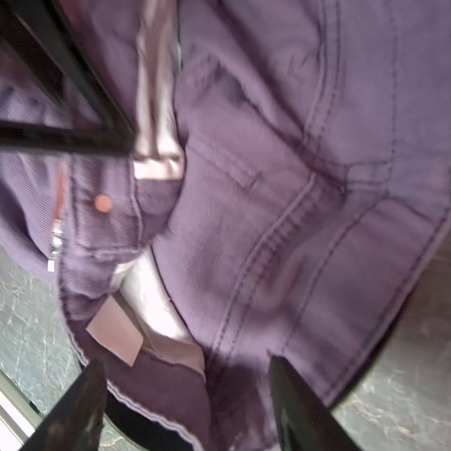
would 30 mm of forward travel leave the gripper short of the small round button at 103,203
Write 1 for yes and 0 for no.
1
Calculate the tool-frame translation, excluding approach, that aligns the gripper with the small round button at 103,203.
left 42 mm / up 31 mm
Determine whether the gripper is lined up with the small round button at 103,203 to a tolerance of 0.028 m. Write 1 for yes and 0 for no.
0
